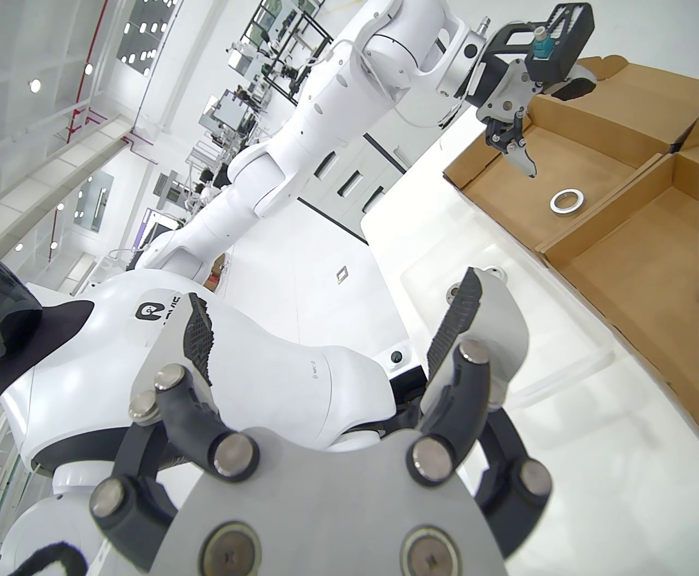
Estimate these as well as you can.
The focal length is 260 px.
Operator: How far off is the surface at [253, 323] from the surface at [103, 136]? I need it in feet.
Robot: The distance is about 20.7 feet.
Operator: What's the camera depth reading for the surface at [95, 68]? I need it in feet.
Robot: The surface at [95, 68] sits about 13.5 feet away.
Operator: How far is the surface at [305, 45] from where the picture was taken? I need it in feet.
Robot: 10.7 feet or so.
Operator: Which is more close to camera, the surface at [253, 323] or the surface at [195, 60]?
Robot: That's the surface at [253, 323].
